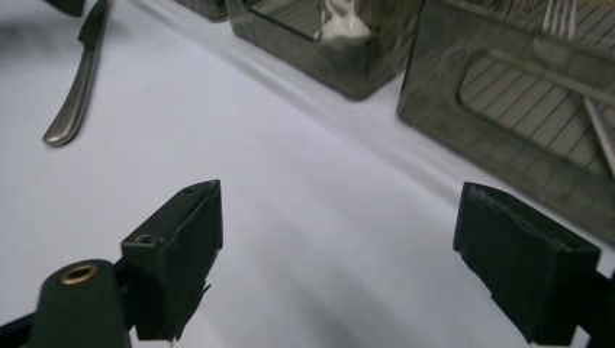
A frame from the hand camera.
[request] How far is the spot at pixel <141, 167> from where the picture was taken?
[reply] roughly 190 millimetres
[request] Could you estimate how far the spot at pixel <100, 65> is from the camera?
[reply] roughly 263 millimetres
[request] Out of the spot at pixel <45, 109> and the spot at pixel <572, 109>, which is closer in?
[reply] the spot at pixel <572, 109>
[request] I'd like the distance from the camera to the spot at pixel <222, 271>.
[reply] roughly 147 millimetres
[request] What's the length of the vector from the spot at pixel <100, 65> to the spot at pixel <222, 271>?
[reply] roughly 224 millimetres
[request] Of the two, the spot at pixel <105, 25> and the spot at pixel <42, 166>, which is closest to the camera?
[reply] the spot at pixel <42, 166>
